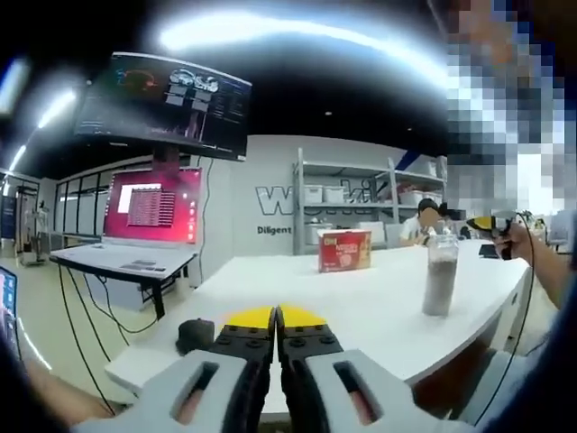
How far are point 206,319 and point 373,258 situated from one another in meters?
0.970

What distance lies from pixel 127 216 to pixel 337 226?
9.684ft

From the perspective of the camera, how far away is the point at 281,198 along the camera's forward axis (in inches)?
117.97

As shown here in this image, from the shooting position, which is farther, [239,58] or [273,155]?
[273,155]

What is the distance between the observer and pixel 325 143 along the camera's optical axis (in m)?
3.117

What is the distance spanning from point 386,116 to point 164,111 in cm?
313.3

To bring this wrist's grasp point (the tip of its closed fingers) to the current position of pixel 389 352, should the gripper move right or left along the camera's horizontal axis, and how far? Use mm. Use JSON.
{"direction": "right", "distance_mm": 164}

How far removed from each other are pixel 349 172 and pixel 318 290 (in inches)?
103.02

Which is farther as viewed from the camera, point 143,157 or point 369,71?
point 143,157

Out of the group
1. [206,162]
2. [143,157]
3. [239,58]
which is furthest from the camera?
[143,157]

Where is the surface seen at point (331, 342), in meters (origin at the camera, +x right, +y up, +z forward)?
(0.020, -0.051, 0.065)

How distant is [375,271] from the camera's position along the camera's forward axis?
714mm

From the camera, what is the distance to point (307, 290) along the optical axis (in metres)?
0.557

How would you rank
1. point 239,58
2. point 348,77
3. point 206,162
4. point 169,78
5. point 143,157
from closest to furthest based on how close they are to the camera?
point 169,78
point 239,58
point 348,77
point 206,162
point 143,157

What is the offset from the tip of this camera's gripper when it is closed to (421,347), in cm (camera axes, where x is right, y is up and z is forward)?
(21.6, -14.8, 5.8)

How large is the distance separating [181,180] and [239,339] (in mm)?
542

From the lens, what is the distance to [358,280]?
0.613m

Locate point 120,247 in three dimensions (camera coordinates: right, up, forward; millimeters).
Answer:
(-445, -79, 377)

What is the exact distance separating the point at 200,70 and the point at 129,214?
0.538 m

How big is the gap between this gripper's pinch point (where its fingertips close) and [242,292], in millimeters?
469

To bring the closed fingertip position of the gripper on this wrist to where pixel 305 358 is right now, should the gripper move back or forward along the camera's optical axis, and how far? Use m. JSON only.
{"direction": "back", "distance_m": 0.070}

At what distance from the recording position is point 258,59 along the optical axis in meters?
1.500

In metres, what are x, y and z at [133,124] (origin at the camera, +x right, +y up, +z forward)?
(-0.421, 0.264, 0.366)

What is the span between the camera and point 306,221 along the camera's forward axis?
113.60 inches

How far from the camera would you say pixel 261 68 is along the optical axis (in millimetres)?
1642

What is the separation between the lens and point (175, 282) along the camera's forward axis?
223.6cm

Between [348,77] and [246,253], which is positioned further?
[246,253]
